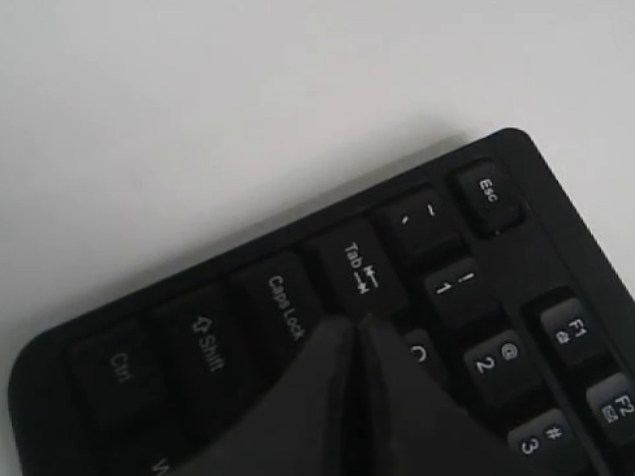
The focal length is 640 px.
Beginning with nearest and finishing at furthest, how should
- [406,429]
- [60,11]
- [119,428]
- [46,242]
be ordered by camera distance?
[406,429]
[119,428]
[46,242]
[60,11]

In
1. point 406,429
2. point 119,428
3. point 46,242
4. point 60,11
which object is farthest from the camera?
point 60,11

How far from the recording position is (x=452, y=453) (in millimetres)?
70

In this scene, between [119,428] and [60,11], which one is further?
[60,11]

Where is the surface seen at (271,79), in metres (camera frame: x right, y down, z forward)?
(-0.014, -0.047, 0.190)

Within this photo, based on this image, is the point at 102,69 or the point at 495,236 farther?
the point at 102,69

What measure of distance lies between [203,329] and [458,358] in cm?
5.8

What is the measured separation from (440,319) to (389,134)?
6.3cm

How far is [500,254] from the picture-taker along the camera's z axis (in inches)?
6.12

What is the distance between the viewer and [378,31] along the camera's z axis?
198 millimetres

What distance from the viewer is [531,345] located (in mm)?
149

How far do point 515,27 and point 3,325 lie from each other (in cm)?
17.0

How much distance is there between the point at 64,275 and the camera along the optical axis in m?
0.168

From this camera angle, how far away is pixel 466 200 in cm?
15.8

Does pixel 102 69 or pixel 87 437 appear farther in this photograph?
pixel 102 69

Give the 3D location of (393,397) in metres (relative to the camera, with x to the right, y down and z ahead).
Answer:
(0.010, 0.021, 0.085)

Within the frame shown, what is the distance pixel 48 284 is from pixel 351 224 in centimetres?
7.8

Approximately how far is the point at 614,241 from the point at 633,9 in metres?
0.083

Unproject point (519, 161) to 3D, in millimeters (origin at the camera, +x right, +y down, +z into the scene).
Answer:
(53, -20, 165)

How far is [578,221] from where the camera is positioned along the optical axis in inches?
6.28

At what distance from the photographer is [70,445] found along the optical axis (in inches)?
5.59

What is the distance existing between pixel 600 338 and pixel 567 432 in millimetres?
23

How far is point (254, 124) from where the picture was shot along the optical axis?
0.606ft
